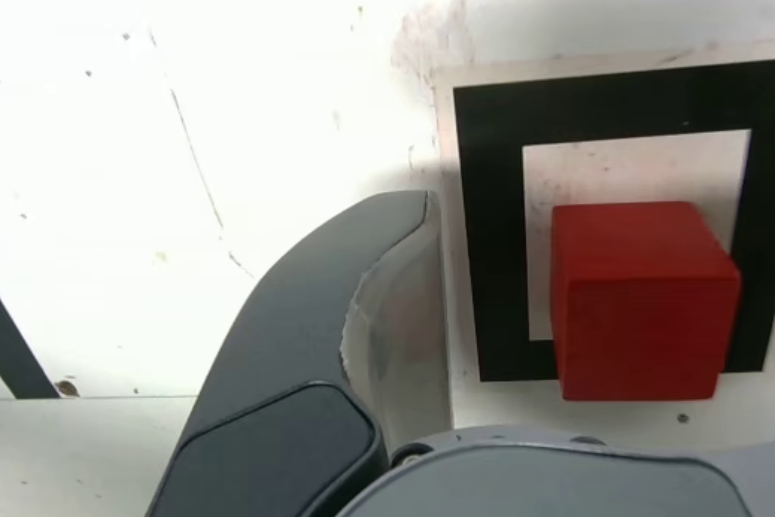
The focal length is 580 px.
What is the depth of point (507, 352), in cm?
20.3
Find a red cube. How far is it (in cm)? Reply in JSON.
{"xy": [644, 283], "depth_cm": 13.9}
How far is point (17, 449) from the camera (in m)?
0.251
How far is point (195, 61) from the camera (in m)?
0.159
